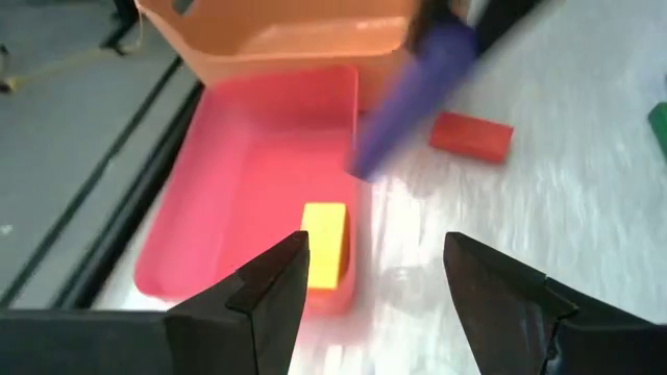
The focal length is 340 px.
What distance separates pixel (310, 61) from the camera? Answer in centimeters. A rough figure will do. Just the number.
26
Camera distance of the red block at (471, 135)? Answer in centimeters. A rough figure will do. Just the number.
27
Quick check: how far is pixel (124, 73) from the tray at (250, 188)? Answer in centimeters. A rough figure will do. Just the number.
224
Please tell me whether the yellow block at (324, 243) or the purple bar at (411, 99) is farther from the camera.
yellow block
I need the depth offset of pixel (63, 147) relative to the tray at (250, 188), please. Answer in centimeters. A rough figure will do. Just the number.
143
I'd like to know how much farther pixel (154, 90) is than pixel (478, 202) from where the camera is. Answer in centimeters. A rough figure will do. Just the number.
164
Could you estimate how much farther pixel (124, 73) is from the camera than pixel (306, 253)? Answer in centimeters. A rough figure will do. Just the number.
193
